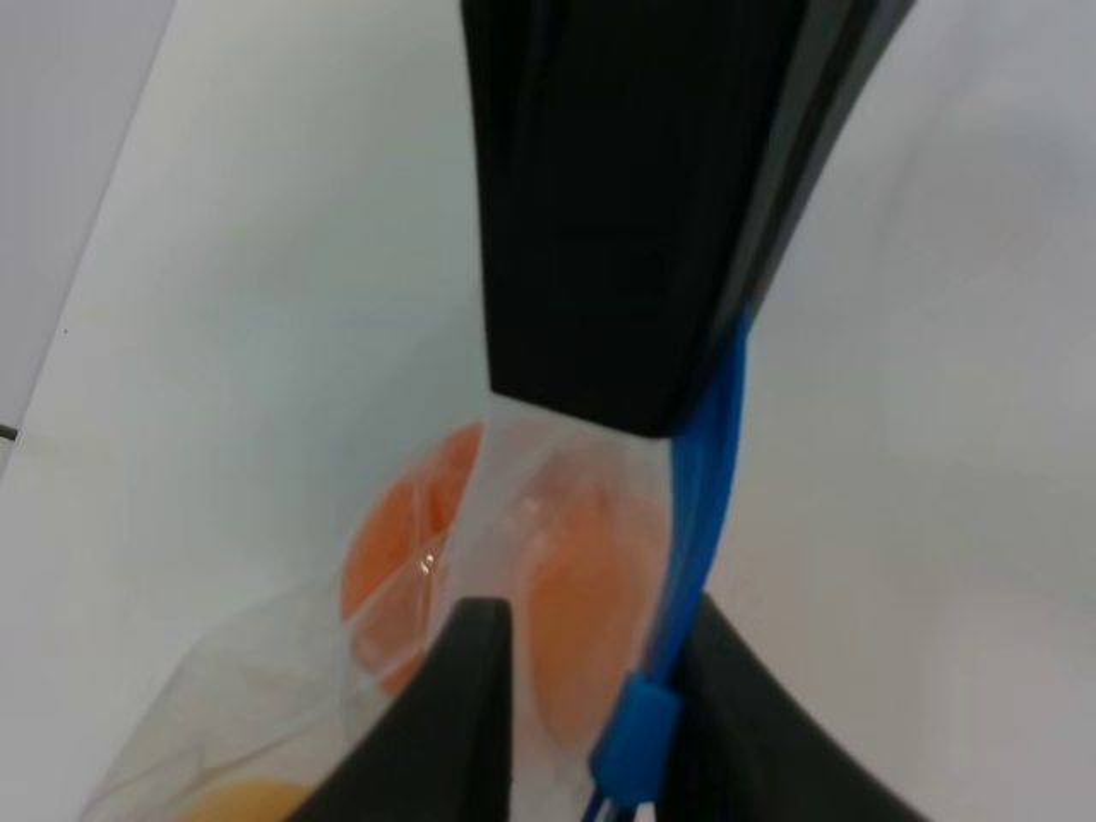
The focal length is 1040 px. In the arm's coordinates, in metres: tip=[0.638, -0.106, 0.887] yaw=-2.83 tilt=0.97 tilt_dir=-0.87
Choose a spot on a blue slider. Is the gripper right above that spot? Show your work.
Blue slider: pixel (634, 732)
Going straight down, the gripper lands at: (819, 773)
Gap right in the picture: about 0.011 m (measured in the arm's xy plane; from this camera angle, the point appears left of the landing spot)
Gap up in the picture: about -0.010 m (measured in the arm's xy plane; from this camera angle, the point appears above the landing spot)
Picture right, in the arm's axes = (cos(yaw), sin(yaw)) = (cos(-2.83), sin(-2.83)) = (-0.952, -0.307)
Picture up, in the arm's axes = (-sin(yaw), cos(yaw)) = (0.307, -0.952)
Move = gap right * picture right + gap up * picture up = 0.011 * (-0.952, -0.307) + (-0.010) * (0.307, -0.952) = (-0.014, 0.006) m
Goal = tip + move = (0.638, -0.106) + (-0.014, 0.006) = (0.624, -0.100) m
Length of the move = sqrt((-0.014)^2 + 0.006^2) = 0.015 m
Lined up (within 0.02 m)? 0.015 < 0.02, so yes
